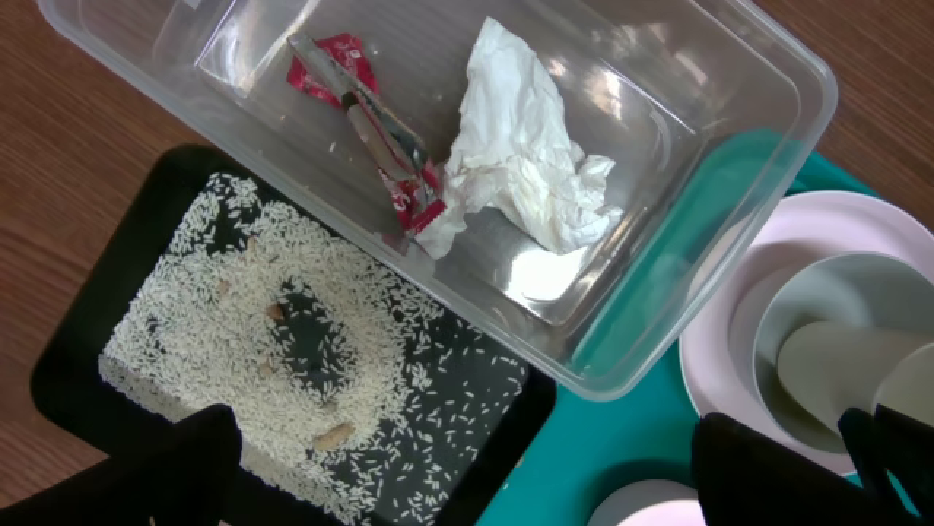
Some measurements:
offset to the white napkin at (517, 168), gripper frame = 27 mm to the right, then 4 mm up, then 190 mm forward
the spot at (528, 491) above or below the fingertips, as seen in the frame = below
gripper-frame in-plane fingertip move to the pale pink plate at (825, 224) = 233 mm to the right, then 39 mm down
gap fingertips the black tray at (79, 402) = 342 mm
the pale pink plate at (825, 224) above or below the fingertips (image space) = above
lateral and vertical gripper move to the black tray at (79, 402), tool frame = 259 mm to the left, then 147 mm down
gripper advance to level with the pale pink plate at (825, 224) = 217 mm
